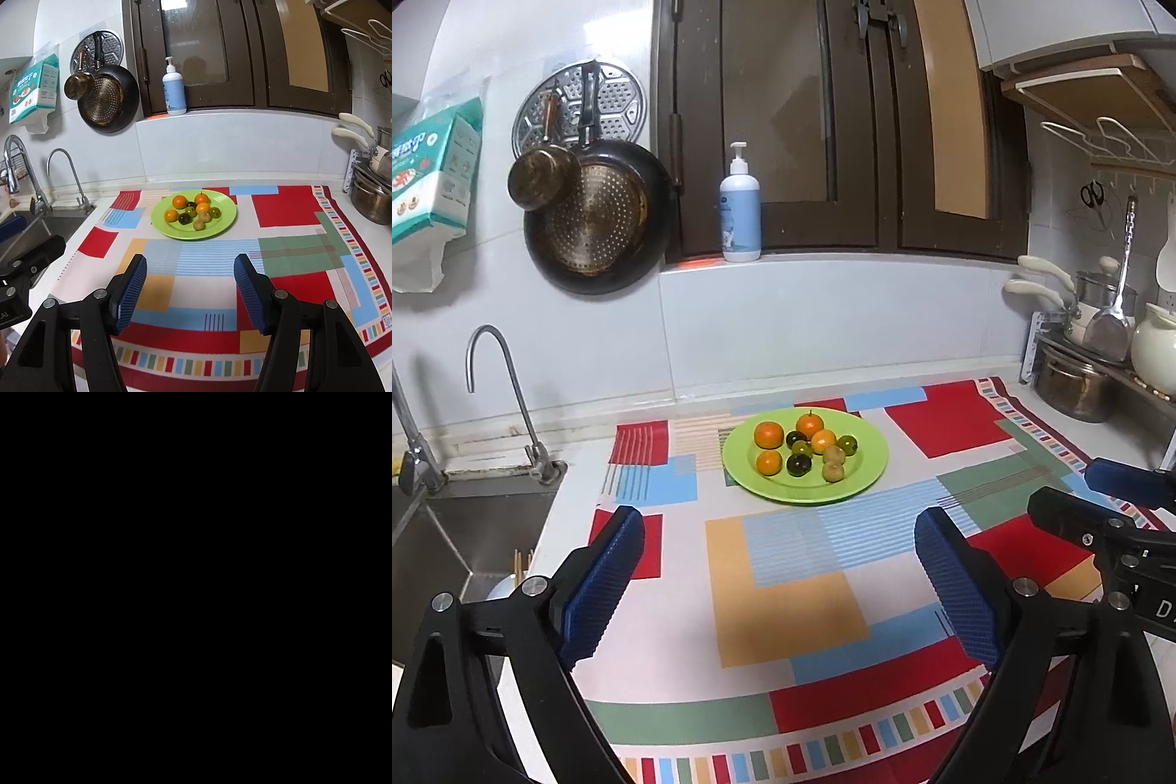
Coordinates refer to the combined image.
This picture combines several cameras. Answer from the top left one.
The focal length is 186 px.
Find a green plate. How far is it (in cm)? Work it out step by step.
Pixel: (225, 218)
Edge pixels: (150, 215), (236, 215)
Size in pixels = 236 - 150 = 86 px
True size ~ 21.9 cm
Distance from the camera = focal length * true size / size in pixels = 186 * 21.9 / 86 = 47.4 cm
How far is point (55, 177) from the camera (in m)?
0.656
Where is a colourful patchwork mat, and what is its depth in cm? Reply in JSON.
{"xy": [202, 271], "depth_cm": 33.4}
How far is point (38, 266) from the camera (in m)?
0.087
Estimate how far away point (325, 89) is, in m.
0.410
